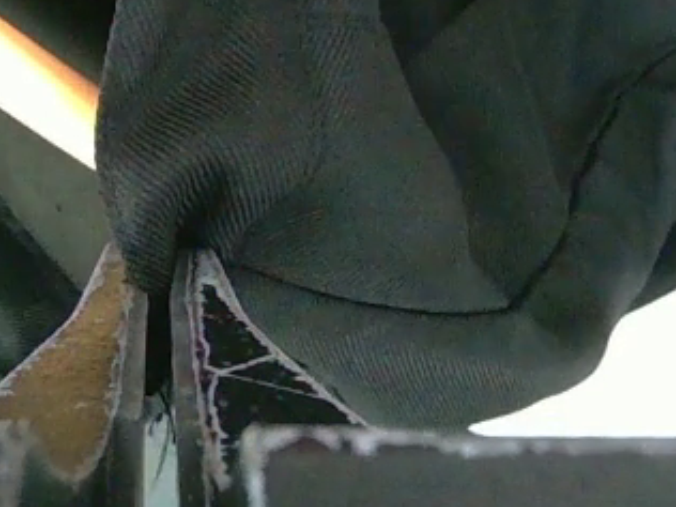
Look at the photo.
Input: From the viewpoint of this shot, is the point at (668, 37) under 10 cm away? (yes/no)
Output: no
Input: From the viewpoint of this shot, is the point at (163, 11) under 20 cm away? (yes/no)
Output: yes
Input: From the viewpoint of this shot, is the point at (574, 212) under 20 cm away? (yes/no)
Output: no
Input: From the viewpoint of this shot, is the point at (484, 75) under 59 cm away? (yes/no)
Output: yes
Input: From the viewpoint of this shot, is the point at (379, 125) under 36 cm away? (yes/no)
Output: yes
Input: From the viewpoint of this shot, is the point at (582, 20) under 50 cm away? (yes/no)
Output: yes
